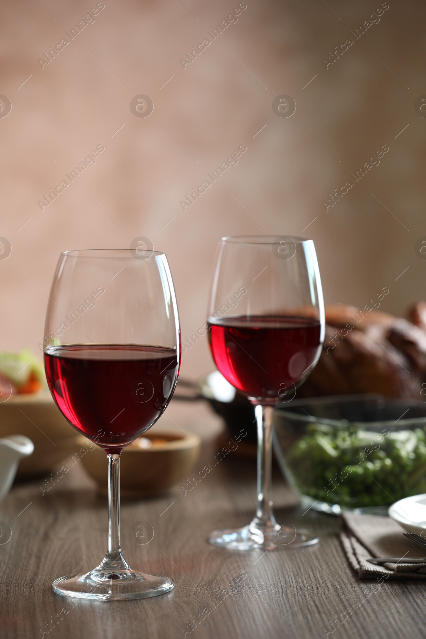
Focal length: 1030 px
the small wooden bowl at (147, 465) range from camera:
84 centimetres
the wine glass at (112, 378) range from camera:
62 centimetres
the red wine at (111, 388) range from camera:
62 centimetres
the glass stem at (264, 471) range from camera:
76 centimetres
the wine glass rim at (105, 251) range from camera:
61 centimetres
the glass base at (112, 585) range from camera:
62 centimetres
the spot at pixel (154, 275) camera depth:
62 centimetres
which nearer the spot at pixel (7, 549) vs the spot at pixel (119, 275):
the spot at pixel (119, 275)
